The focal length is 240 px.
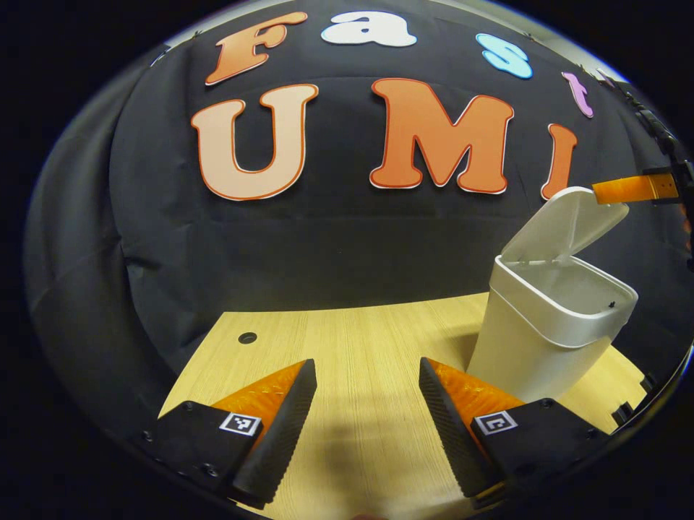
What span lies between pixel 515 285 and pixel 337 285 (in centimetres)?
42.1

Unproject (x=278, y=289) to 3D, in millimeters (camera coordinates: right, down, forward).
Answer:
(-178, 87, 577)

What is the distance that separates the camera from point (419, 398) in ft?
1.120

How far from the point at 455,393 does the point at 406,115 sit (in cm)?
50.1

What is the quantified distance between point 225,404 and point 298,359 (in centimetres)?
42.1

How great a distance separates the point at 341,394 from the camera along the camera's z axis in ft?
1.198

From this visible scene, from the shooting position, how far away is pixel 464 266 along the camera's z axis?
1.881 feet

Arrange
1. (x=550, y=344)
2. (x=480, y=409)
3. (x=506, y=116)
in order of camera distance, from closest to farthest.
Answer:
(x=480, y=409) < (x=550, y=344) < (x=506, y=116)

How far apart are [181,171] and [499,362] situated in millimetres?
745

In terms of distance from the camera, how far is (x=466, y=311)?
571mm

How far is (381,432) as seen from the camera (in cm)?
27.7

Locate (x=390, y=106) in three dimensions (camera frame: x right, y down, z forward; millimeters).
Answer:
(78, -348, 359)

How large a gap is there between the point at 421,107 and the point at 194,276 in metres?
0.706

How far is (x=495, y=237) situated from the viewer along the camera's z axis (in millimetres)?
532

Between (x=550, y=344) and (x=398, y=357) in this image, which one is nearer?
(x=550, y=344)

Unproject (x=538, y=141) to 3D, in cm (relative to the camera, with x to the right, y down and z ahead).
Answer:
(50.0, -37.0, 37.5)

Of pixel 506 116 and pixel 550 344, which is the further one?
pixel 506 116

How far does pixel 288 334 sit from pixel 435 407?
502 millimetres

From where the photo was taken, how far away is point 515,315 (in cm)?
22.9

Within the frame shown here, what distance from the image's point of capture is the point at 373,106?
360 mm

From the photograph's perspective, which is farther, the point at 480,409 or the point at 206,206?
the point at 206,206

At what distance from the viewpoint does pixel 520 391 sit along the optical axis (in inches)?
7.59

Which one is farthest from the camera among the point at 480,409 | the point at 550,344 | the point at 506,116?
the point at 506,116
